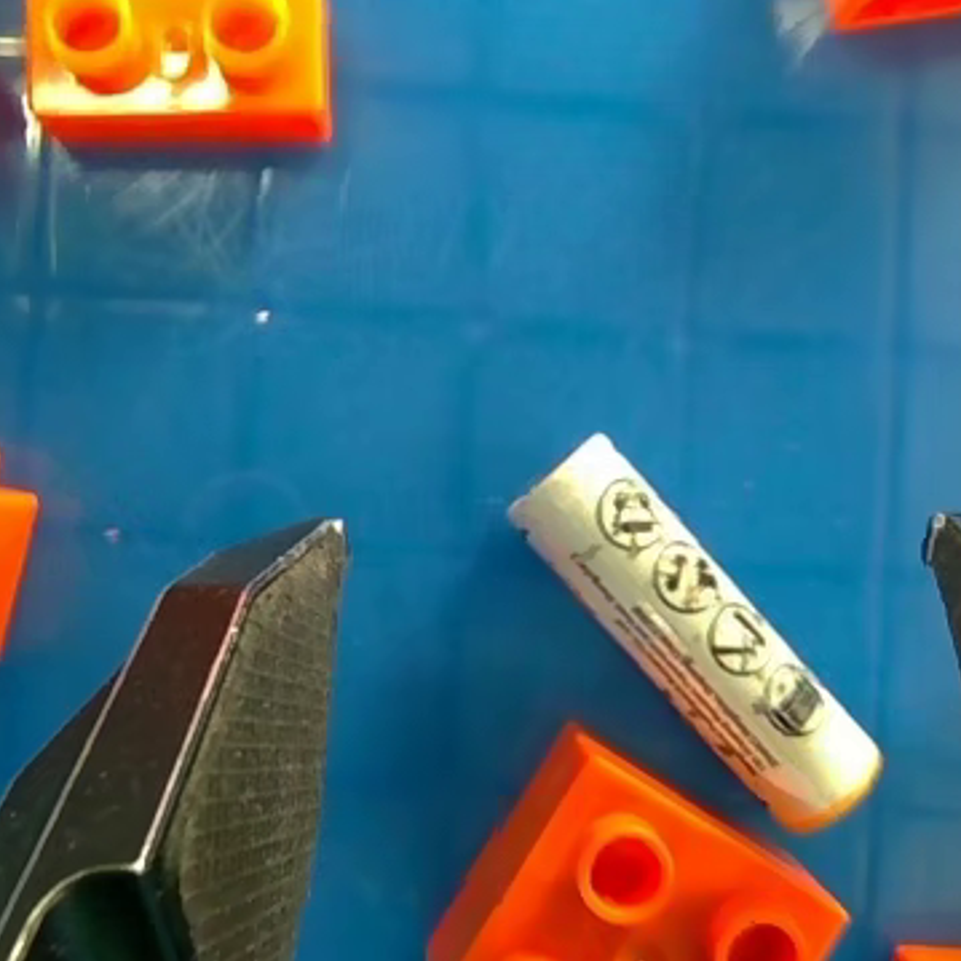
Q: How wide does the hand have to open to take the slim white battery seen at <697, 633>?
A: 1.5cm
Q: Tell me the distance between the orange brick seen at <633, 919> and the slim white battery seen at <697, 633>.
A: 3.2cm
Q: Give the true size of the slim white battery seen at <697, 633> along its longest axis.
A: 5.2cm
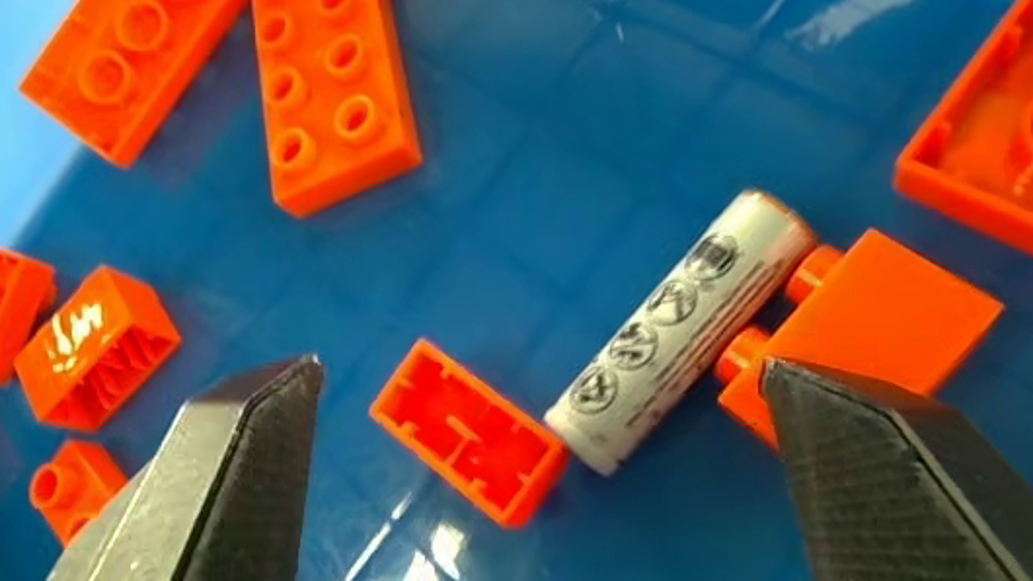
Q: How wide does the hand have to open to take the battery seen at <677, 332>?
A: 1.4cm
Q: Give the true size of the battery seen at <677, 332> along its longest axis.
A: 5.0cm
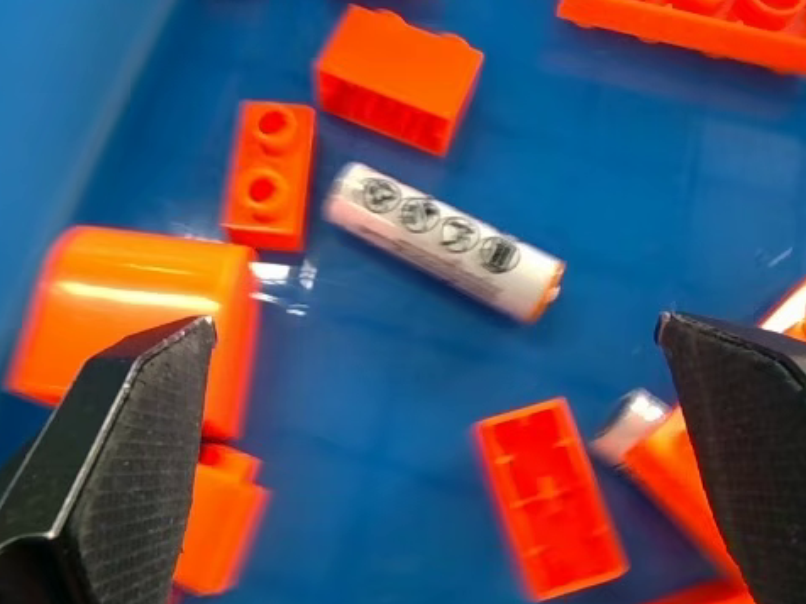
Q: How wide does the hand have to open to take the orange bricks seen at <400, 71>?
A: 2.6cm
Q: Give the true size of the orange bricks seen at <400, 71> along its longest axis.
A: 3.7cm
